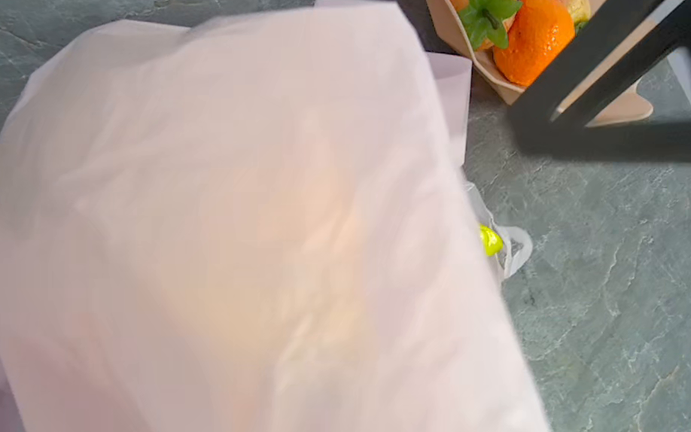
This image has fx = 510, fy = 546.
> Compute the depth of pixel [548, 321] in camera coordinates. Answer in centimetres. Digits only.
35.2
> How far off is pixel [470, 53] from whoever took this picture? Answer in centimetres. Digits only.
37.0
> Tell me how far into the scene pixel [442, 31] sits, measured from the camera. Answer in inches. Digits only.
15.2
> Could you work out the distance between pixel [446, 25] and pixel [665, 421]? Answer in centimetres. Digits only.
32.0
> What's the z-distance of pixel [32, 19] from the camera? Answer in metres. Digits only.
0.279
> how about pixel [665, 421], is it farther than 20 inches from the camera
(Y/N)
N
